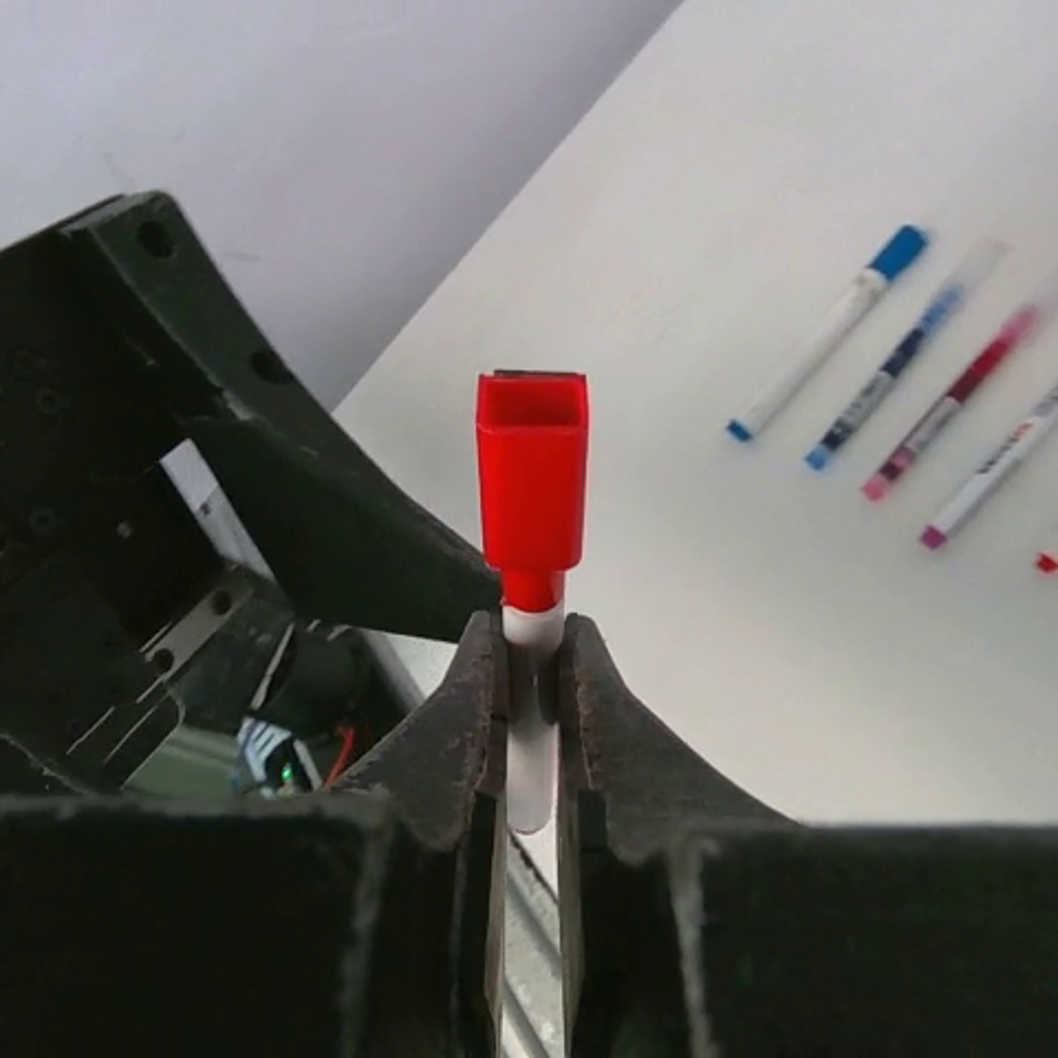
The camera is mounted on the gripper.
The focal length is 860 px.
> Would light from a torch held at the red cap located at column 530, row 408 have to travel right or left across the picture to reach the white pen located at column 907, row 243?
Right.
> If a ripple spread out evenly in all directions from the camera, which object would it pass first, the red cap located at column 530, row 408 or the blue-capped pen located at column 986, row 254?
The red cap.
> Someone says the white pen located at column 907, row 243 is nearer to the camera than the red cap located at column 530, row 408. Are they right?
No.
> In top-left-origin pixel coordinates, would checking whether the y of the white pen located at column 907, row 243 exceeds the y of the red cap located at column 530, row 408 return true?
No.
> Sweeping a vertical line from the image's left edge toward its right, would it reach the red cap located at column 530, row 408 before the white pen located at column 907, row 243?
Yes.
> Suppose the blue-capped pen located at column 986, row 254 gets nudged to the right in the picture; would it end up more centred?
No.
